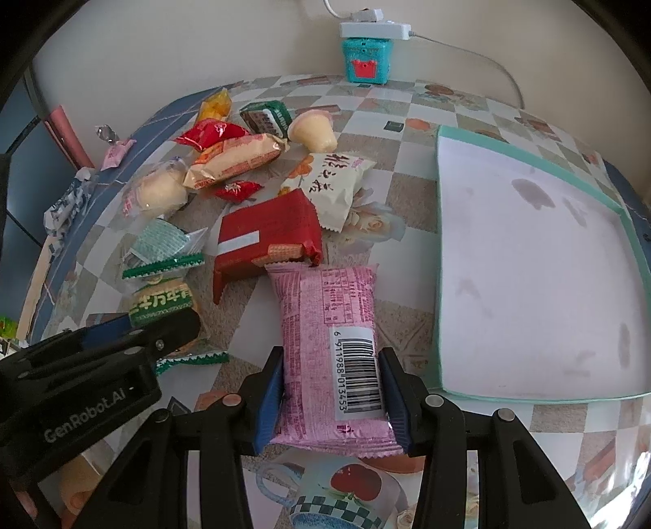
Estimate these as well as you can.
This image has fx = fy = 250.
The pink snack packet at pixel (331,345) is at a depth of 10.1 centimeters.
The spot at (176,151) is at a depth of 27.8 centimeters.
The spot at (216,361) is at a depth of 13.8 centimeters.
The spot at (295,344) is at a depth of 10.3 centimeters.
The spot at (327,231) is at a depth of 17.6 centimeters.
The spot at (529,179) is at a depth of 18.5 centimeters.
